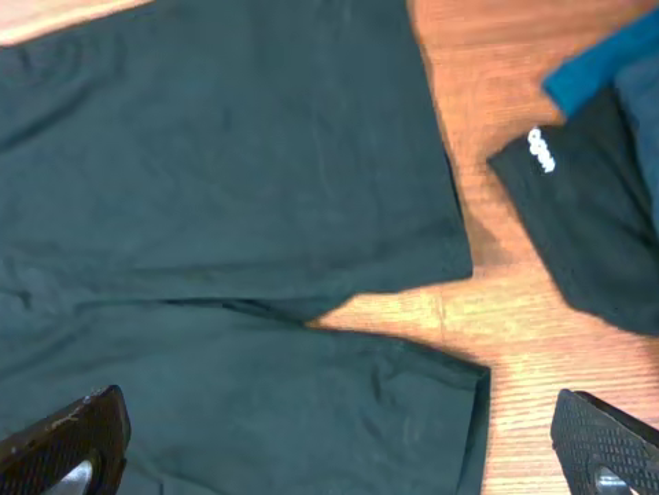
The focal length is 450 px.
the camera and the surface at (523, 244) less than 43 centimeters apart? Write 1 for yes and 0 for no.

1

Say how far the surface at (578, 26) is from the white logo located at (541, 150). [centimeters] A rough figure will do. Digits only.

11

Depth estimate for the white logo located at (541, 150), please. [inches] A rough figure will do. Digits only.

11

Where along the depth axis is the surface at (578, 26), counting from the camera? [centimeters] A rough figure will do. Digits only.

31

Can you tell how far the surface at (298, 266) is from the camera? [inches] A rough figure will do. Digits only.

12

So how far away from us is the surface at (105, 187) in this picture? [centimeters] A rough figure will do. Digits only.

36

